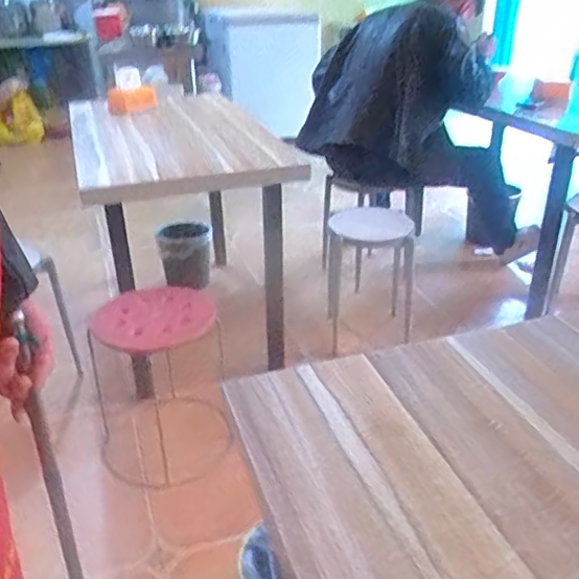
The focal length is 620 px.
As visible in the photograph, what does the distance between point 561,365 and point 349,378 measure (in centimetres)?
29.3

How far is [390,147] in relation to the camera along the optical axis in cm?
237.3

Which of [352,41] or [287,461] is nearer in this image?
[287,461]

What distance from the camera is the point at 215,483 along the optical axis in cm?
162.2

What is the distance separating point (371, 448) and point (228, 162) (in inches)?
47.66

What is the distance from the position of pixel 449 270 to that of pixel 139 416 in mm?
1584

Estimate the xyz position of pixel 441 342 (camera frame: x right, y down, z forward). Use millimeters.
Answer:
(217, 75, 885)

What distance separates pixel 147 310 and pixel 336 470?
43.46 inches

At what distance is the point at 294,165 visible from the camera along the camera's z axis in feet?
5.472

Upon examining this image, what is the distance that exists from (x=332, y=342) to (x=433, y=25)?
4.361 feet

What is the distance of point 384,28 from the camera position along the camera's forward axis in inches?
99.57

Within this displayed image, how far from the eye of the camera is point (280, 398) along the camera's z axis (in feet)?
2.526

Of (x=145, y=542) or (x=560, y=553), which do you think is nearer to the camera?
(x=560, y=553)

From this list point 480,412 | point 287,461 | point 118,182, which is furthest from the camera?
point 118,182

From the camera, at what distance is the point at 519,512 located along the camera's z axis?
0.615 m

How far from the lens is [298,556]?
1.856 feet

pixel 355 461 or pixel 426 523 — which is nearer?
pixel 426 523

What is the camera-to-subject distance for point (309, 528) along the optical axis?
1.954ft

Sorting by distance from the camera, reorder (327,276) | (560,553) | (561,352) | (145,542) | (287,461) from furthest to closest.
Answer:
(327,276), (145,542), (561,352), (287,461), (560,553)

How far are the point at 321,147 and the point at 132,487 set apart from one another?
164.0 cm

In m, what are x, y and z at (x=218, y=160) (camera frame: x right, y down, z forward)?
(-0.199, -0.364, 1.754)

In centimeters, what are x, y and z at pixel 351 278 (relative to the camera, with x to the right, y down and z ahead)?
(26.2, -4.6, 261.3)

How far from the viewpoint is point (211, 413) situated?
183.5 cm
